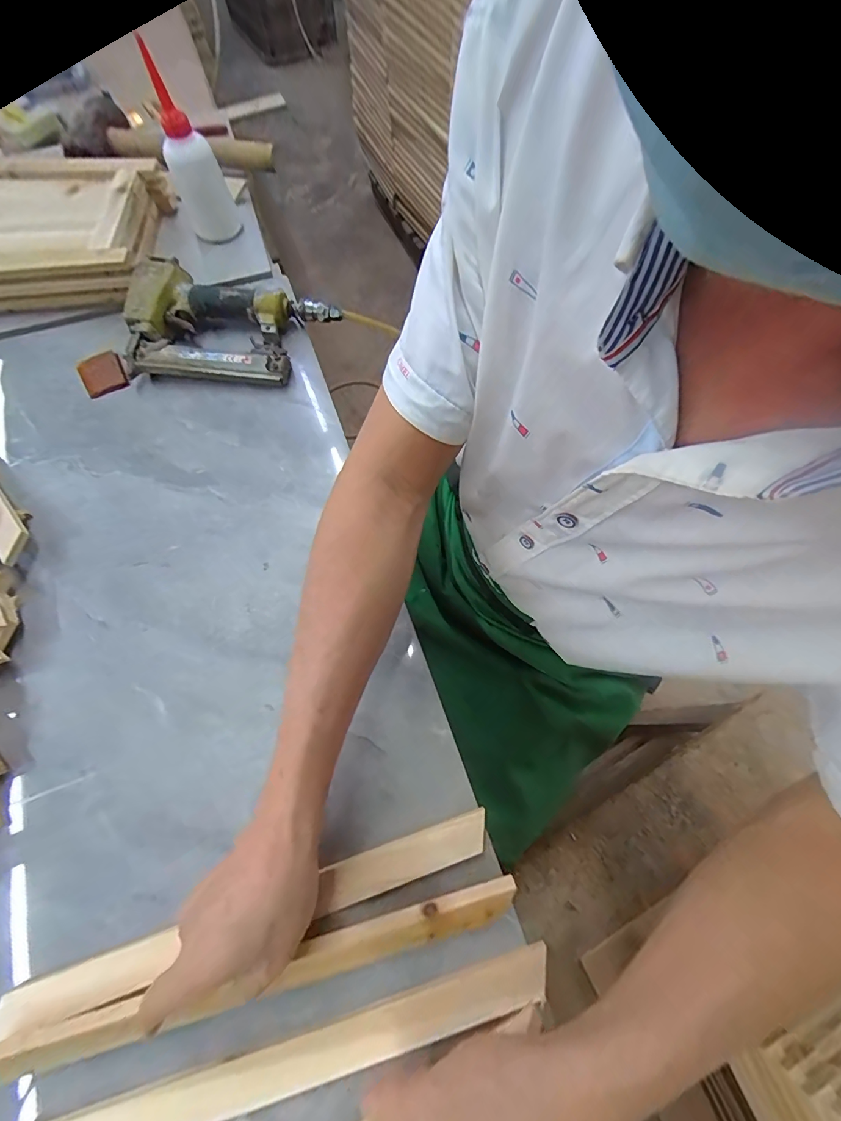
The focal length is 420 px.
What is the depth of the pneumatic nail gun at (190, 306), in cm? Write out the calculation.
Opposite edges: (122, 308), (340, 321)
Real size ≈ 25.4 cm
Size in the image = √((340 − 122)² + (321 − 308)²) = 218 px
Distance from the camera = focal length × real size ÷ size in the image = 420 × 25.4 ÷ 218 = 48.9 cm
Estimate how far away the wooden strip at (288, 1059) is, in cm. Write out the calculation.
Opposite edges: (59, 1120), (542, 943)
Real size ≈ 32.7 cm
Size in the image = √((542 − 59)² + (1120 − 943)²) = 514 px
Distance from the camera = focal length × real size ÷ size in the image = 420 × 32.7 ÷ 514 = 26.7 cm
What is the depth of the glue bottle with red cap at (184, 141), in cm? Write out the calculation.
Opposite edges: (134, 30), (225, 242)
Real size ≈ 29.3 cm
Size in the image = √((225 − 134)² + (242 − 30)²) = 231 px
Distance from the camera = focal length × real size ÷ size in the image = 420 × 29.3 ÷ 231 = 53.3 cm
